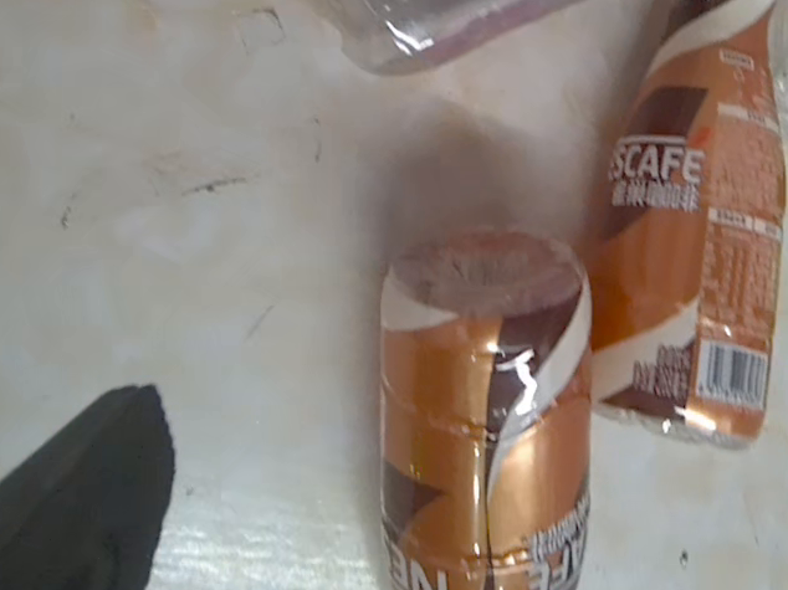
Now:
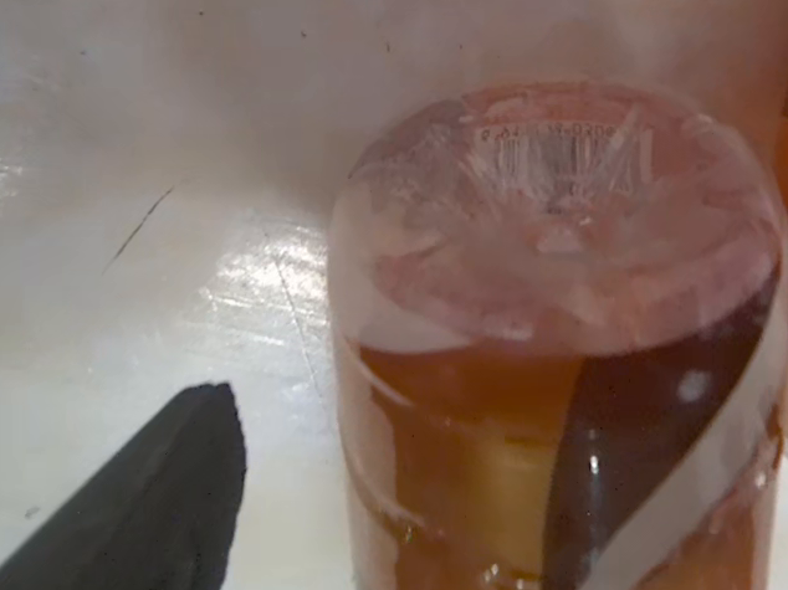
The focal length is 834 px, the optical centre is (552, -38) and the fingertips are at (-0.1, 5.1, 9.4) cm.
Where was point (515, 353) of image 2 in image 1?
[474, 318]
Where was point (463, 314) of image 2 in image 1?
[452, 306]
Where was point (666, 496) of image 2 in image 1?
[536, 384]
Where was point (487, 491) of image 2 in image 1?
[459, 388]
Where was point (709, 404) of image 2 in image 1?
[552, 341]
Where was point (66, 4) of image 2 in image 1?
[237, 196]
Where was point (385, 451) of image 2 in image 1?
[409, 378]
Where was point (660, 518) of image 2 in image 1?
[533, 395]
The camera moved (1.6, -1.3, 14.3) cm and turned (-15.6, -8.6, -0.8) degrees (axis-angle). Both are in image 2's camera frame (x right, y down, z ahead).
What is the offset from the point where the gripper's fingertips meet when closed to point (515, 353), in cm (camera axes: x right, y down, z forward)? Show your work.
In image 1: (474, 318)
Lens distortion: small, but non-square pixels can throw off triangulation
Depth by eye ~ 8.3 cm
Right of the camera ~ -0.4 cm
Down from the camera ~ 3.7 cm
Offset = (right, down, depth) - fingertips = (-0.4, 3.7, 8.3) - (-0.1, 5.1, 9.4) = (-0.3, -1.4, -1.1) cm
Between the fingers? maybe
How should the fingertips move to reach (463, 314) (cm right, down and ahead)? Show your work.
In image 1: (452, 306)
Lens distortion: small, but non-square pixels can throw off triangulation
Depth by eye ~ 8.6 cm
Right of the camera ~ -0.9 cm
Down from the camera ~ 3.4 cm
Offset = (right, down, depth) - fingertips = (-0.9, 3.4, 8.6) - (-0.1, 5.1, 9.4) = (-0.8, -1.7, -0.8) cm
Between the fingers? no
